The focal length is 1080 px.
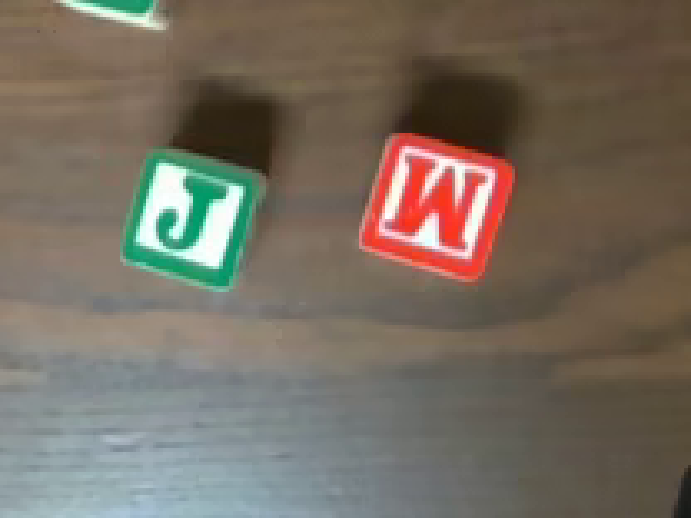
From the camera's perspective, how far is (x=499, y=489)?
0.31 m

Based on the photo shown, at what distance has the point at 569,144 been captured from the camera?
301 millimetres

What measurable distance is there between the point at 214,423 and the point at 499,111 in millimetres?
115

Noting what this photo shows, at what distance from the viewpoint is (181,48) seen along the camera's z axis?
0.979 feet

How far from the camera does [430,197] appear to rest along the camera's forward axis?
27.3 cm

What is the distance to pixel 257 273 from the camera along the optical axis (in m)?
0.30

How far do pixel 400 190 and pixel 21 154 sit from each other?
110mm

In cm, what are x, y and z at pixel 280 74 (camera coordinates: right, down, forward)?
(-1.8, -5.1, 29.9)

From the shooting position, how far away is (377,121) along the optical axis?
0.986 feet

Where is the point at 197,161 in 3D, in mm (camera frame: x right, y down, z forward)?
(-38, -25, 273)

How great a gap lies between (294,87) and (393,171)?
0.04m

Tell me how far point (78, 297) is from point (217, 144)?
2.36 inches

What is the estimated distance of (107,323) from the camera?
0.31 metres

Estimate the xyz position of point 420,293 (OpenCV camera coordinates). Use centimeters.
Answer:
(1.8, 0.9, 30.5)

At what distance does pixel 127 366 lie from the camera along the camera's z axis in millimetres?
308

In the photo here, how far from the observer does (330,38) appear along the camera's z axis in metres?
0.30

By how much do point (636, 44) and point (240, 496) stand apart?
0.526ft

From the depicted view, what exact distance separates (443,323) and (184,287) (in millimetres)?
71
